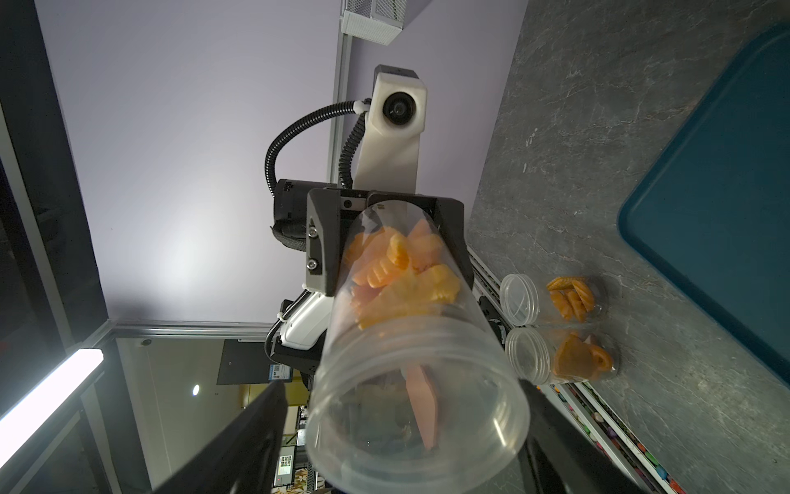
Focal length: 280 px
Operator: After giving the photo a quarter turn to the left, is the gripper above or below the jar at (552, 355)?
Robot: below
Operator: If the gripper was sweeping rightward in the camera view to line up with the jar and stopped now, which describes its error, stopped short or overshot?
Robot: stopped short
